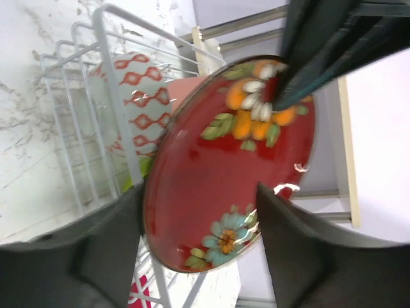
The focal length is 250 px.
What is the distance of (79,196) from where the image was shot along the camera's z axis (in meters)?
0.292

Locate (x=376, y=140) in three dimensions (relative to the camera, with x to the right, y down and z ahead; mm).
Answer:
(456, -37, 654)

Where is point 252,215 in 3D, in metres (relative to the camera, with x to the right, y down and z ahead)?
(0.042, 0.053, 0.217)

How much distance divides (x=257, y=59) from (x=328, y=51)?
0.038 metres

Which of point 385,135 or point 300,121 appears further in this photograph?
point 385,135

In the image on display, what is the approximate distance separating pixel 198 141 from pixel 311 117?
4.05 inches

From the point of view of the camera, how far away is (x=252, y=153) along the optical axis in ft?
0.624

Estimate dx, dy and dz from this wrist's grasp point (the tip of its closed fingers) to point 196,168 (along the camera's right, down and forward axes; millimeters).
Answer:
(-3, -12, 7)

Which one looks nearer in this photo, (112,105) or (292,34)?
(292,34)

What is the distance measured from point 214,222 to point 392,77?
2.213 feet

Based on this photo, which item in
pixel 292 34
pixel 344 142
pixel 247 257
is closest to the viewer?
pixel 292 34

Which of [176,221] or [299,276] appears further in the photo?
[176,221]

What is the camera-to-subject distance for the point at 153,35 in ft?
1.639

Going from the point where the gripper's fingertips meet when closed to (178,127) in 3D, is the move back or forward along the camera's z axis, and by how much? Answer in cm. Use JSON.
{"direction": "back", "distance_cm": 2.1}

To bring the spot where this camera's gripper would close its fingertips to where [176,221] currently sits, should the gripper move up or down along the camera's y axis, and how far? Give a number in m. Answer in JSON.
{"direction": "down", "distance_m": 0.022}

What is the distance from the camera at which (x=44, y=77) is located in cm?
26.4

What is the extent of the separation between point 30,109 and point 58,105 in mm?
28

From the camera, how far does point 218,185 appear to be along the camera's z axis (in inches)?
7.07

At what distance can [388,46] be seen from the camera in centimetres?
14.2

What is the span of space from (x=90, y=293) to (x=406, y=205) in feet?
2.686

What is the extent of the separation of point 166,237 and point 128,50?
359 millimetres

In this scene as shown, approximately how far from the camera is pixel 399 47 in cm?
14.1

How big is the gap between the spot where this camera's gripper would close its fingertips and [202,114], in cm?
4.4

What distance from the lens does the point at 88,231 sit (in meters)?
0.081

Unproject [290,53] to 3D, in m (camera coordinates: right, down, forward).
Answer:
(0.052, -0.060, 0.148)

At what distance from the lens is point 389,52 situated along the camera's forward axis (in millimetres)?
143

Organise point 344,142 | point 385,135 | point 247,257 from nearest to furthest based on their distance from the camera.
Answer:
point 344,142
point 385,135
point 247,257
